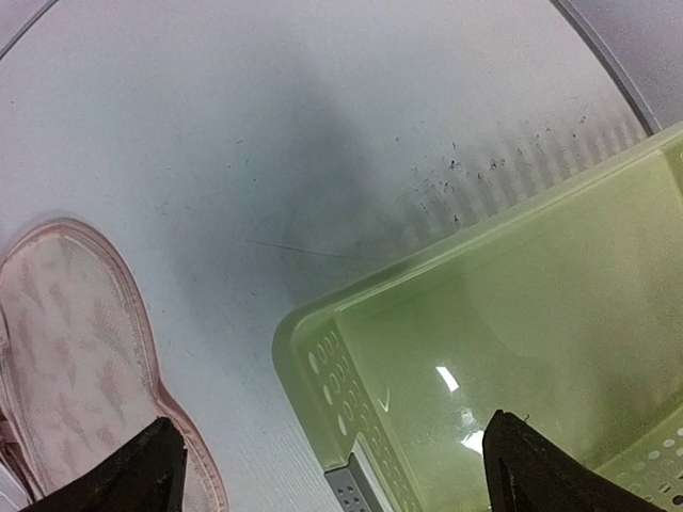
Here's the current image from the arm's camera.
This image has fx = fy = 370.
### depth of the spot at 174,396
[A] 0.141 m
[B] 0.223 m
B

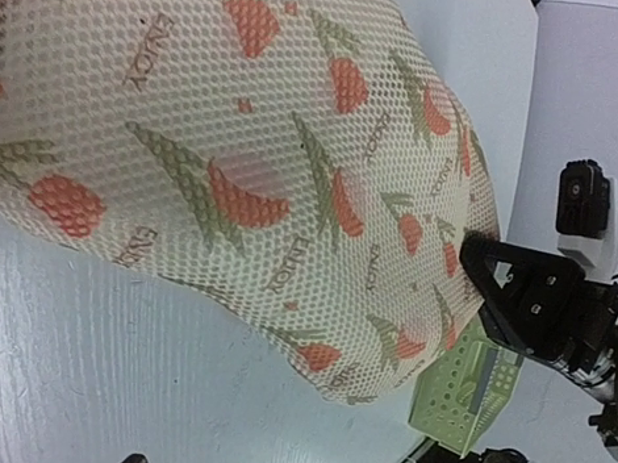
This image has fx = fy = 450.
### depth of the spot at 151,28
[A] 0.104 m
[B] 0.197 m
A

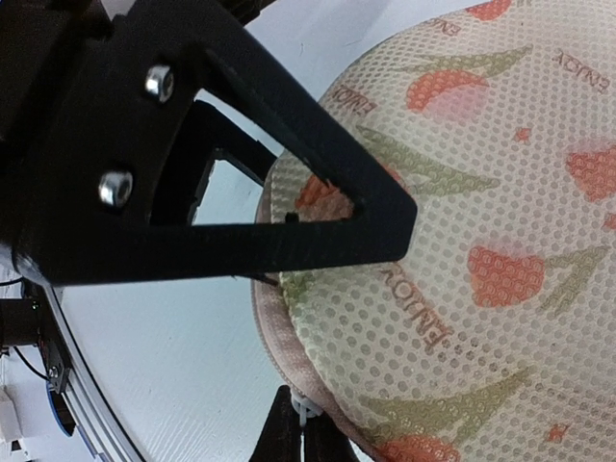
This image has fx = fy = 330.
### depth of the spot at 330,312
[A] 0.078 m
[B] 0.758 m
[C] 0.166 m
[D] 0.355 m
A

